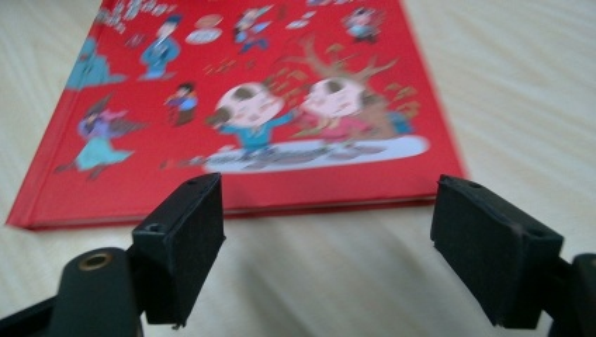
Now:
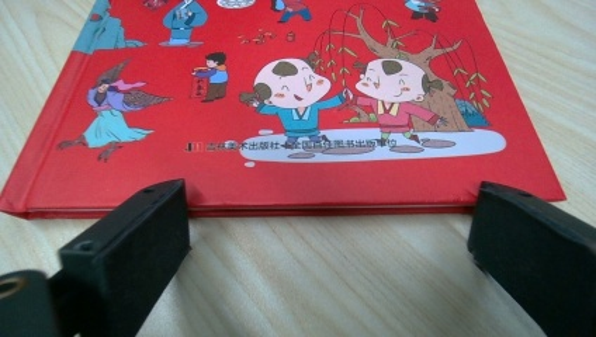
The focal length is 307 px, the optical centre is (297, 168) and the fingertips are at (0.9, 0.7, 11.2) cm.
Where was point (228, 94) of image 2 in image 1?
[196, 118]
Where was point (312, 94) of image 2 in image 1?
[266, 114]
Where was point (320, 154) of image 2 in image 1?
[270, 164]
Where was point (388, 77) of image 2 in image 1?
[331, 96]
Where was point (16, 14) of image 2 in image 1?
[17, 47]
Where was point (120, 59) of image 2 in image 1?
[105, 93]
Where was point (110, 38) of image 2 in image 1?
[97, 75]
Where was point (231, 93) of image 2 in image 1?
[198, 116]
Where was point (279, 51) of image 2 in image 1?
[239, 78]
